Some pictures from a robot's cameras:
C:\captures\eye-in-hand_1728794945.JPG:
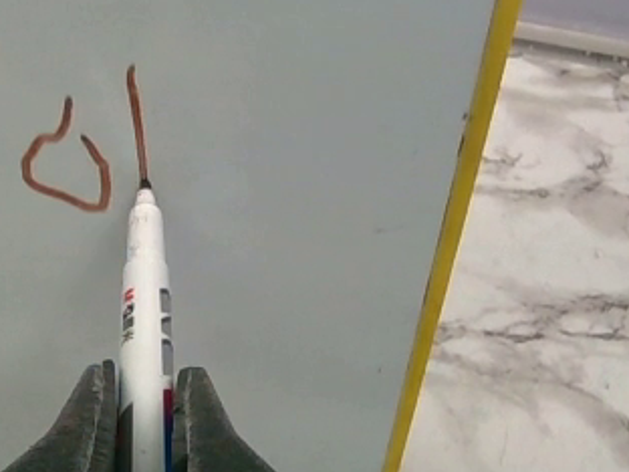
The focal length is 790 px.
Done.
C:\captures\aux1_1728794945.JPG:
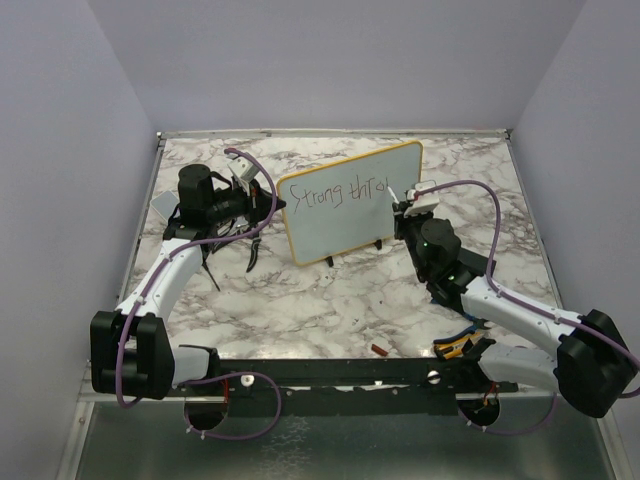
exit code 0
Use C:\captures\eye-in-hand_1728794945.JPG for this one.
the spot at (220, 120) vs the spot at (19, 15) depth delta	2.7 centimeters
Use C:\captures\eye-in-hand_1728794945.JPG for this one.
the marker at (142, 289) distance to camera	15.6 centimeters
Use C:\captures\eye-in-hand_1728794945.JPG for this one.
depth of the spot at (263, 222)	20.8 centimeters
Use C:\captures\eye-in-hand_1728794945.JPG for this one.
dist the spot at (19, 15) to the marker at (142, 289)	6.4 centimeters
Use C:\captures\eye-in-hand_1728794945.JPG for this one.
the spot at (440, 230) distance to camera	22.5 centimeters
